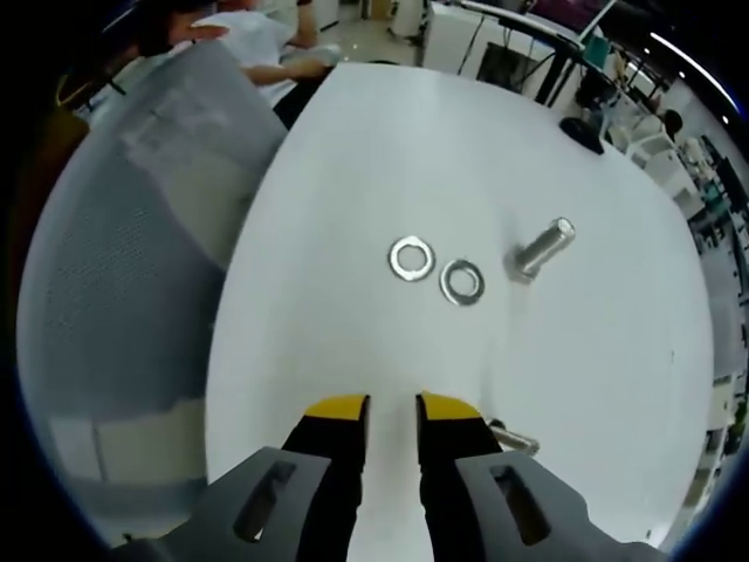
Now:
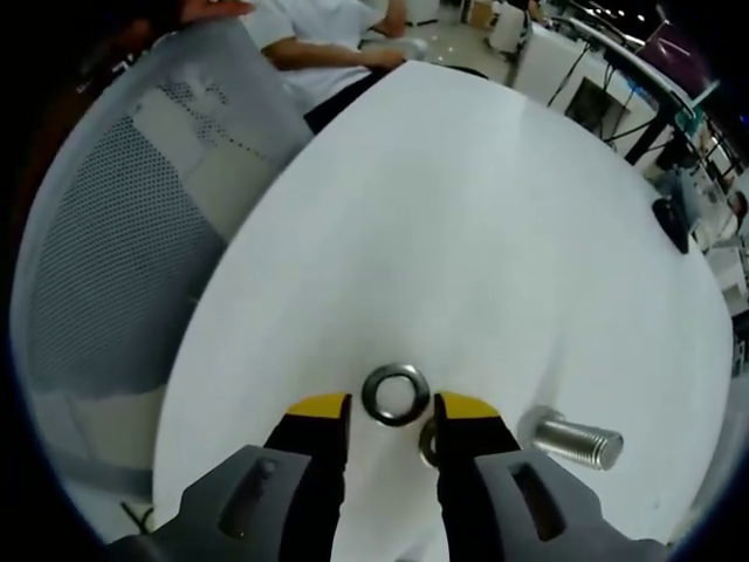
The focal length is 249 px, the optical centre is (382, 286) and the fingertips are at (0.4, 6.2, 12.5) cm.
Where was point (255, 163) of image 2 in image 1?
[238, 176]
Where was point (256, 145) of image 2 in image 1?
[240, 155]
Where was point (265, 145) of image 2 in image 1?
[249, 151]
